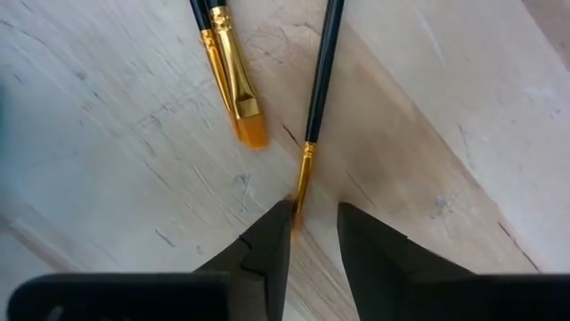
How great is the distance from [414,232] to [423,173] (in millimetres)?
23

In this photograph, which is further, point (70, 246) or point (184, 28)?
point (70, 246)

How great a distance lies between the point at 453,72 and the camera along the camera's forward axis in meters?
0.090

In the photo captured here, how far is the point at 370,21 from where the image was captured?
8.7 centimetres

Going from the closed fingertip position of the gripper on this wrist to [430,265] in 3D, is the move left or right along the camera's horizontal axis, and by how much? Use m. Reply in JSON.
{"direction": "right", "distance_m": 0.020}

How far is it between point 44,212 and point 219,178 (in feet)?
0.223

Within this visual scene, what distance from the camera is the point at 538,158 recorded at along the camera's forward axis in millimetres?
98

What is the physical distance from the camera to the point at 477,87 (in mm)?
92

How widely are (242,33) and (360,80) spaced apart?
0.039 metres

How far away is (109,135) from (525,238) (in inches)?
6.08

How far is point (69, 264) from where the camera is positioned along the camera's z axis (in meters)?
0.112

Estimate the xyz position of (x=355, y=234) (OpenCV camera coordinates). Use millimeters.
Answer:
(20, 21, 84)

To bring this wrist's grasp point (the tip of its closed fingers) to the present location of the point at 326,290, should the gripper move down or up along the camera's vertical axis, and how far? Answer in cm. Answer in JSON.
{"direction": "down", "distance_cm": 3.1}

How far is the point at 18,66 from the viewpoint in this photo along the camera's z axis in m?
0.092

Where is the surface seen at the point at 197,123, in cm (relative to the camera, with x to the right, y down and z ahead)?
(-3.0, -1.3, 9.6)

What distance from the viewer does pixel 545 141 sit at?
0.315ft

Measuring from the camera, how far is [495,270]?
110 millimetres

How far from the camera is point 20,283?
0.116 meters

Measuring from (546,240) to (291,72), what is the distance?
0.112 m

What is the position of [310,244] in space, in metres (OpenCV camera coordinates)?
(0.009, 0.031, 0.108)

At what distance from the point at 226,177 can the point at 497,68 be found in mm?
95

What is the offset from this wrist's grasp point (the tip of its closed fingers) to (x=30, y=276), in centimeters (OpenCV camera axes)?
(-11.3, 2.6, 0.5)

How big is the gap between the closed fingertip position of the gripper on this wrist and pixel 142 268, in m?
0.071
